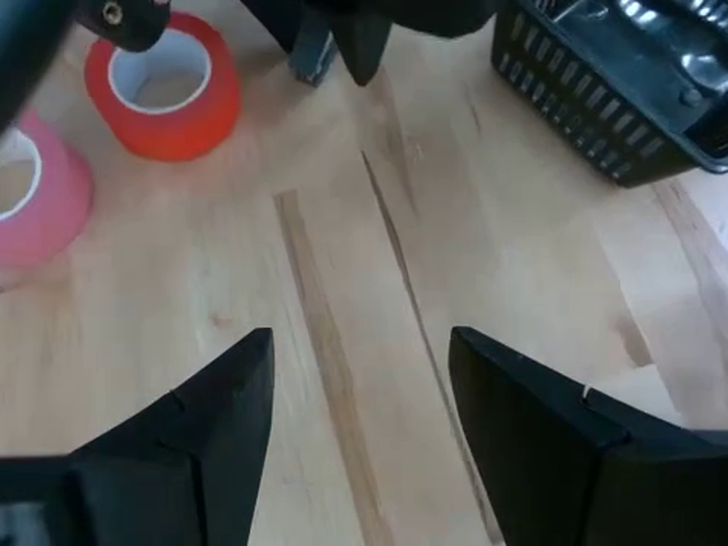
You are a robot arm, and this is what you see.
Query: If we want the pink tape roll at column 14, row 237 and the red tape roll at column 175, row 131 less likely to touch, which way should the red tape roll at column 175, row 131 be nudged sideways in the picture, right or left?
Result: Right.
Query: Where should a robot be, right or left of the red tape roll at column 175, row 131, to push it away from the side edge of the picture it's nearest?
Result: Left.
